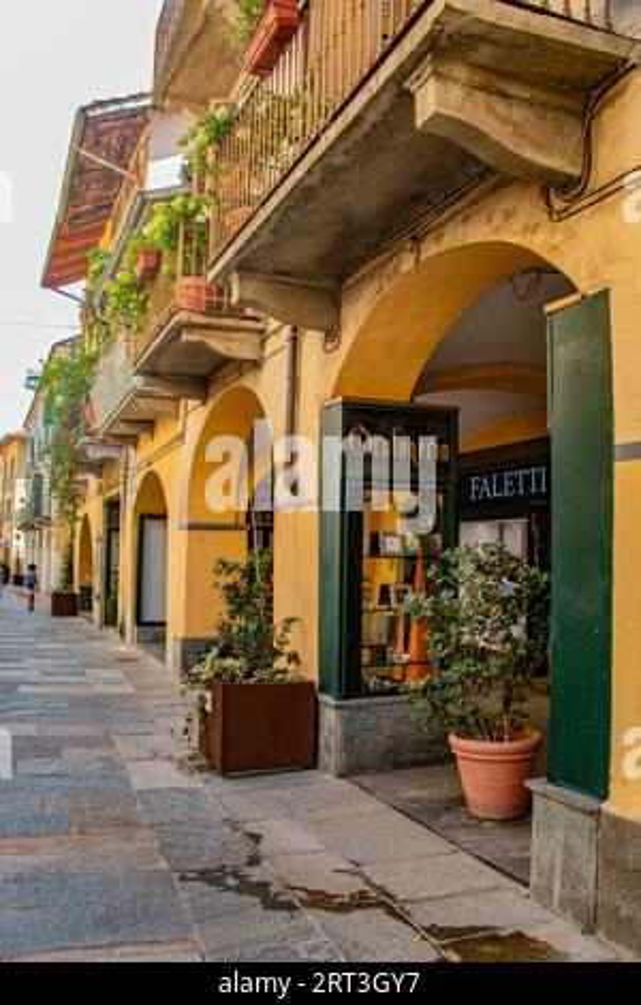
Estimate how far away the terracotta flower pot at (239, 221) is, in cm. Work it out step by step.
Endpoints: (226, 232), (250, 208)
Physical span ~ 28.5 cm
Apparent span = sqrt((250 - 226)**2 + (232 - 208)**2) = 34 px
Focal length ~ 890 px
Depth = focal length * physical span / apparent span = 890 * 28.5 / 34 = 746.0 cm
